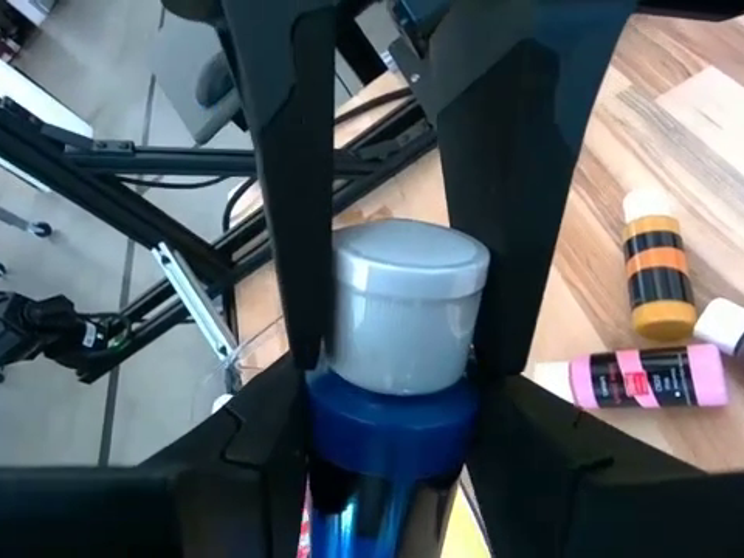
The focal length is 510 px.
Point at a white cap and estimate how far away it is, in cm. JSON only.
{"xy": [726, 320], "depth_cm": 27.8}
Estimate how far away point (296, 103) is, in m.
0.07
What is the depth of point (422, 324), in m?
0.08
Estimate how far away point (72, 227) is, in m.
3.48
